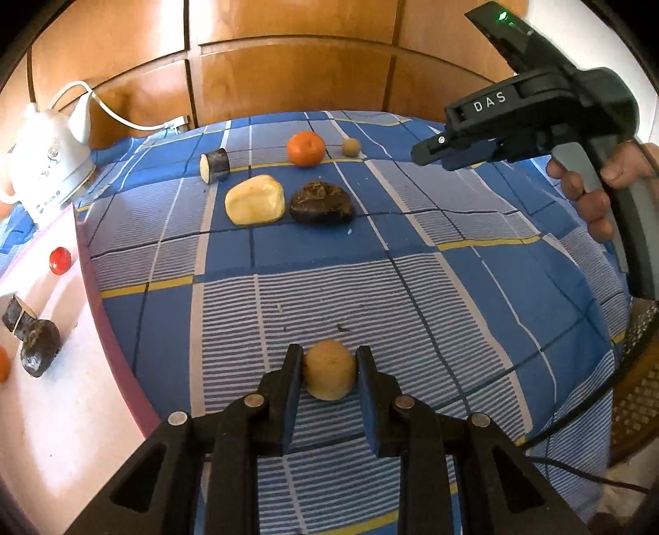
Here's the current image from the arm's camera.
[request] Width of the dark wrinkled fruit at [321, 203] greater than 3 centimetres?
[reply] yes
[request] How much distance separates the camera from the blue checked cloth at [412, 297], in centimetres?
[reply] Roughly 15.5 centimetres from the viewpoint.
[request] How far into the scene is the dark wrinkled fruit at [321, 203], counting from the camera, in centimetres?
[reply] That's 17.8 centimetres.
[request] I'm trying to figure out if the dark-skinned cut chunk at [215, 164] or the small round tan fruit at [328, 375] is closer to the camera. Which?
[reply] The nearer one is the small round tan fruit.
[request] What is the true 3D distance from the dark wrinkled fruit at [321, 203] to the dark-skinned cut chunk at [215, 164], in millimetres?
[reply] Roughly 124 millimetres in a straight line.
